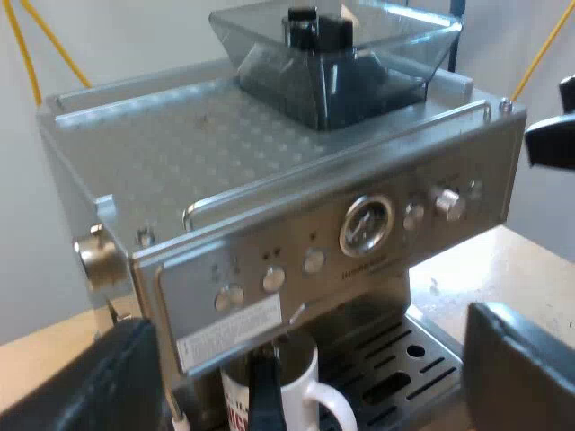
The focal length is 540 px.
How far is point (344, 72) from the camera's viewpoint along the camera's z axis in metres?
0.368

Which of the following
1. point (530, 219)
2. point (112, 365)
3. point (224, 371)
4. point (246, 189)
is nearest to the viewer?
point (112, 365)

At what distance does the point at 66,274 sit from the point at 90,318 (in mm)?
365

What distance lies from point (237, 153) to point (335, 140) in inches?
2.66

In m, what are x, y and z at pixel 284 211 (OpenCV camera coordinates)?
(-0.006, -0.010, 0.311)

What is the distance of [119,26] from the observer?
0.837 meters

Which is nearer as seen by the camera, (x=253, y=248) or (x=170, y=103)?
(x=253, y=248)

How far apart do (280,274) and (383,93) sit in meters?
0.160

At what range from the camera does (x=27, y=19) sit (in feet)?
2.544

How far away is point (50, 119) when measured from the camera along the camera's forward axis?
1.355ft

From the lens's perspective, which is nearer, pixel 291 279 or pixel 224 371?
pixel 291 279

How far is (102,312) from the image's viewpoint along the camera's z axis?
0.469m

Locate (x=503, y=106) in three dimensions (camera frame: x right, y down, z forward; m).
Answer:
(0.151, -0.089, 0.398)

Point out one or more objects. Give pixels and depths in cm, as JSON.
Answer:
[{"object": "espresso machine", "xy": [269, 153], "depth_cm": 36.0}, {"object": "mug", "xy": [309, 386], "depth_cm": 42.9}]

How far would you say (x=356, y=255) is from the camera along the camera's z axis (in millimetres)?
364

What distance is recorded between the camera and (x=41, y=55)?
82.0 centimetres

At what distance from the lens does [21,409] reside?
3.16 inches

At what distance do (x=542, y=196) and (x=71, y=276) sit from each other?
1200mm
